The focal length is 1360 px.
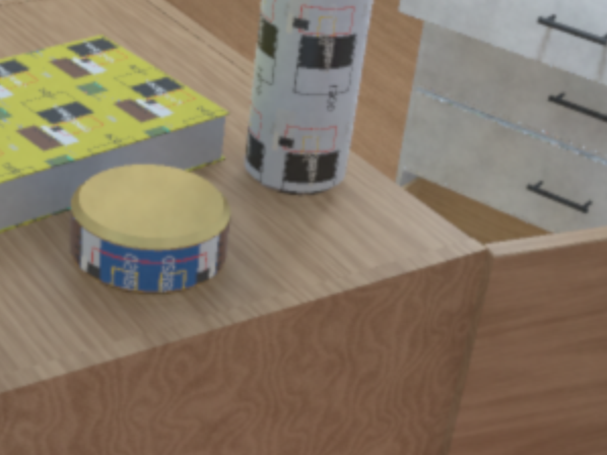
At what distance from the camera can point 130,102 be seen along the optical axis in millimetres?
822

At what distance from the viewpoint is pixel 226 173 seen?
826 mm

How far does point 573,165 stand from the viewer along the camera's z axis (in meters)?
2.309

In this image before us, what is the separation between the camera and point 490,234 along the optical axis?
2536 mm

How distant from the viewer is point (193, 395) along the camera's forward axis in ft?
2.295

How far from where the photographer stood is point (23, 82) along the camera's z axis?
0.829 meters

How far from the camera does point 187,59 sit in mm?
961

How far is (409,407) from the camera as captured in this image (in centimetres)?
81.7
